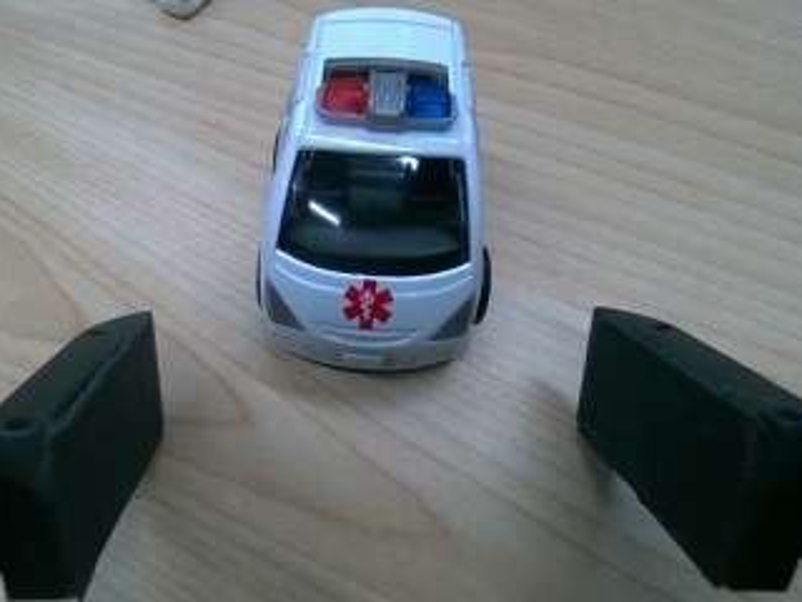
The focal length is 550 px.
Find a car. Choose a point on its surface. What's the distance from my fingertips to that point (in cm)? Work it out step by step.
Where the fingertips would meet: at (368, 332), depth ≈ 11.2 cm
Car: at (374, 264), depth ≈ 9.1 cm
Forward = object depth − fingertip depth = 9.1 − 11.2 = -2.1 cm
Right of the fingertips ≈ -0.1 cm
Down from the fingertips ≈ -1.3 cm
Total distance = √(forward² + right² + down²) = √((-2.1)² + (-0.1)² + (-1.3)²) = 2.5 cm
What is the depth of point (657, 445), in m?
0.07
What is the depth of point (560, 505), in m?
0.10
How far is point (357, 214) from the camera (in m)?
0.09
